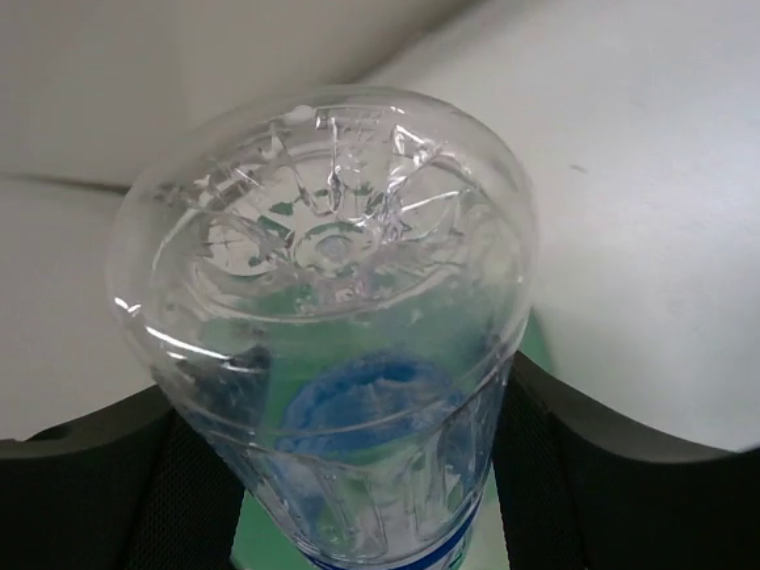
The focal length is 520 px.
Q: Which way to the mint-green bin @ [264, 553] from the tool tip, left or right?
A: Left.
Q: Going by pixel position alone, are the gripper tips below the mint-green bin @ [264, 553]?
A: No.
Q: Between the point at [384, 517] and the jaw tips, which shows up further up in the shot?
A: The jaw tips.
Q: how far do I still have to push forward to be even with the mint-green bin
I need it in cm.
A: 0.5 cm.
